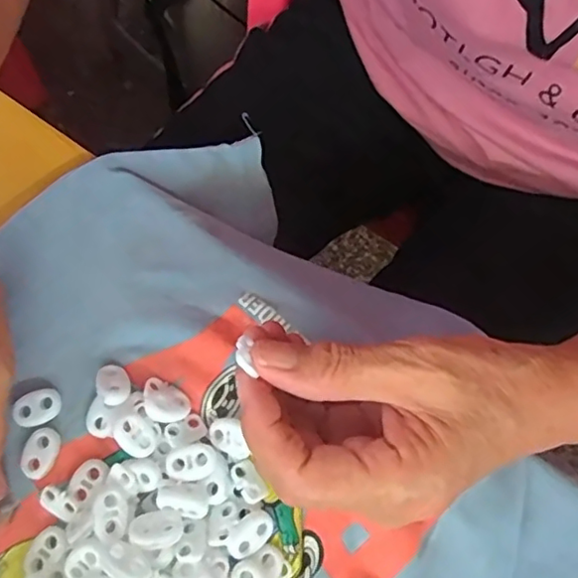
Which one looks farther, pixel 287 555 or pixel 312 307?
pixel 312 307

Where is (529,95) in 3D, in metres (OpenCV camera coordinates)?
(0.108, -0.088, 0.274)

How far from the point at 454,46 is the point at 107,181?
7.03 inches

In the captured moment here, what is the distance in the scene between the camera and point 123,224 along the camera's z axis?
0.295m

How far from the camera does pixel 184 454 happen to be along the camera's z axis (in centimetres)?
25.9

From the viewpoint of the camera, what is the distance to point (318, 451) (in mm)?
209

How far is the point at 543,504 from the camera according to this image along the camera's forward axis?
27.3 cm

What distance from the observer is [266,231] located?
369 mm

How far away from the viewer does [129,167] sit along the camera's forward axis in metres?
0.312

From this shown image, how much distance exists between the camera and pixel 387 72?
1.315 ft

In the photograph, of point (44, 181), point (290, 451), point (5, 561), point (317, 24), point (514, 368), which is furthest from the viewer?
point (317, 24)

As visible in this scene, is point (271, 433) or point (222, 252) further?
point (222, 252)

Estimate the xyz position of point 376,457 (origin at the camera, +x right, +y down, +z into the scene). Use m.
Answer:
(0.030, 0.059, 0.209)

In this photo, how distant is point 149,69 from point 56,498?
830mm

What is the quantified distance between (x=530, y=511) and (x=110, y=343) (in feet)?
0.680

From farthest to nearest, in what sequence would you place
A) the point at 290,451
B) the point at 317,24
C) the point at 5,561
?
the point at 317,24, the point at 5,561, the point at 290,451

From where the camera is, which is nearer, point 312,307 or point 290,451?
point 290,451

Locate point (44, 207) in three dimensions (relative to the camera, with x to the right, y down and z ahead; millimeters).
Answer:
(-124, -42, 289)

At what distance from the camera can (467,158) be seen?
40.5 cm

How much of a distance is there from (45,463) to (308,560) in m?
0.126

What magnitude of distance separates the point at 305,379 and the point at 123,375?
9.9 centimetres

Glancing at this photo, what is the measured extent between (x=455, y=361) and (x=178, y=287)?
137mm

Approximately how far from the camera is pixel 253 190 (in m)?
0.360
